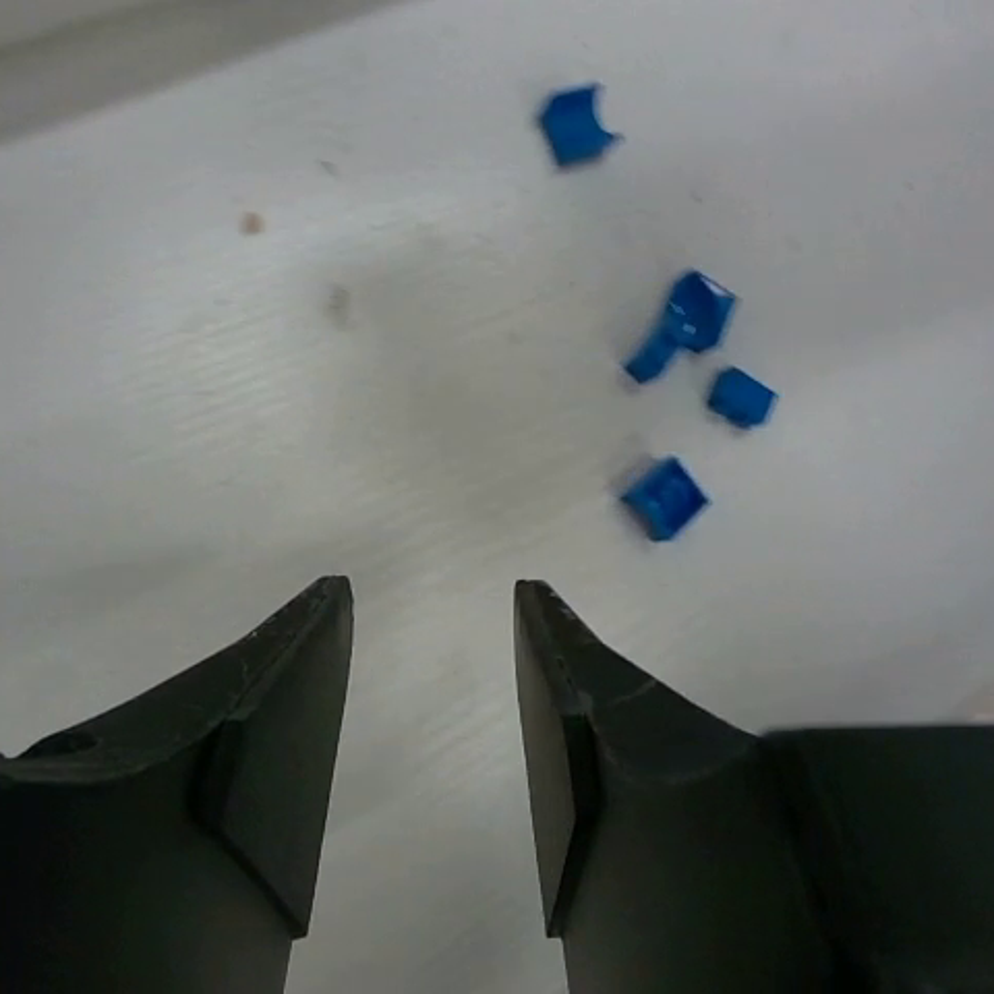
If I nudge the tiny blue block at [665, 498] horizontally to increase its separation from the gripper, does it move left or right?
Right
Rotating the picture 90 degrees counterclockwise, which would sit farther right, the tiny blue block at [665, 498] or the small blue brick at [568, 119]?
The tiny blue block
